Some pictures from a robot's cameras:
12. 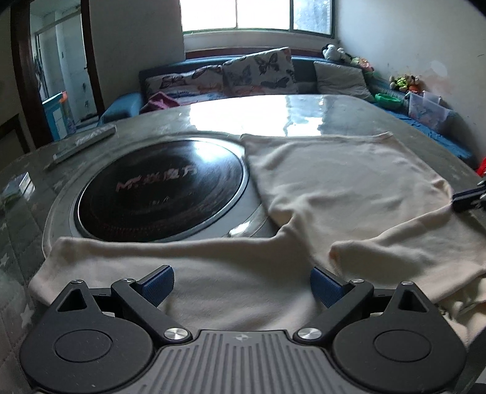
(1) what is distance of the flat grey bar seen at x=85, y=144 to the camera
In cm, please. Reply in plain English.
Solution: From where the picture was taken, the flat grey bar seen at x=85, y=144 is about 37.5 centimeters away.
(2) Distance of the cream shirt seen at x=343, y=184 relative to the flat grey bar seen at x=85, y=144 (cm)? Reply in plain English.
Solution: From the flat grey bar seen at x=85, y=144 to the cream shirt seen at x=343, y=184 it is 46.4 centimeters.
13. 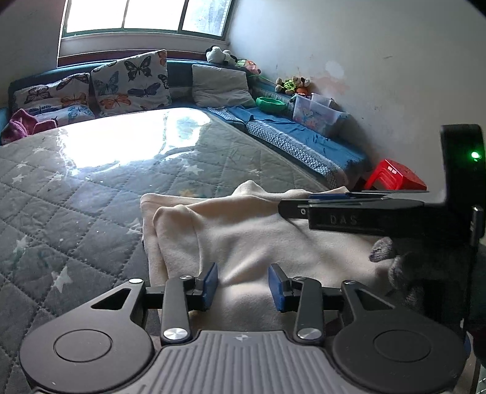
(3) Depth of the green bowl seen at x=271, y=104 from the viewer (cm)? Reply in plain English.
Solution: From the lens, the green bowl seen at x=271, y=104 is about 181.0 centimeters away.
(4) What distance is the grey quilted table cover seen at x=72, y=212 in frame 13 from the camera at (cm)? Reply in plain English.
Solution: The image puts the grey quilted table cover seen at x=72, y=212 in frame 13 at a depth of 18.4 centimeters.
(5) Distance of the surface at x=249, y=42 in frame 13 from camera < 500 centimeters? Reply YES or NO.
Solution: YES
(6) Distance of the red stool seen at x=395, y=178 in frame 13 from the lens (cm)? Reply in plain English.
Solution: The image puts the red stool seen at x=395, y=178 in frame 13 at a depth of 106.3 centimeters.
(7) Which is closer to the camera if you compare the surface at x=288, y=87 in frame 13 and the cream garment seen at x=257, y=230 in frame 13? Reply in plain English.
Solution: Between the surface at x=288, y=87 in frame 13 and the cream garment seen at x=257, y=230 in frame 13, the one that comes first in depth is the cream garment seen at x=257, y=230 in frame 13.
